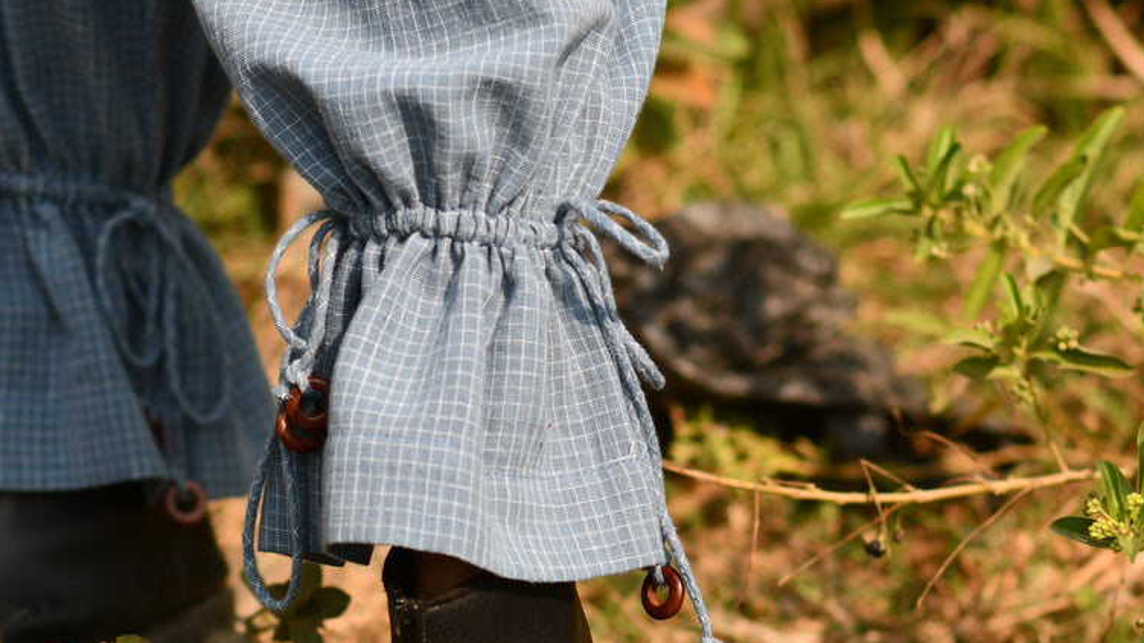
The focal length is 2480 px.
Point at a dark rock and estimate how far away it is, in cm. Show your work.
Pixel: (763, 331)
Opposite edges: (608, 247), (910, 453)
Span in the image = sqrt((910 - 608)**2 + (453 - 247)**2) = 366 px
Physical span ~ 20.9 cm
Depth = focal length * physical span / span in the image = 2480 * 20.9 / 366 = 141.6 cm
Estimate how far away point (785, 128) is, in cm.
175.4
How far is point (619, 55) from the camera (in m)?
0.998
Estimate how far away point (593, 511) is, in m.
0.973
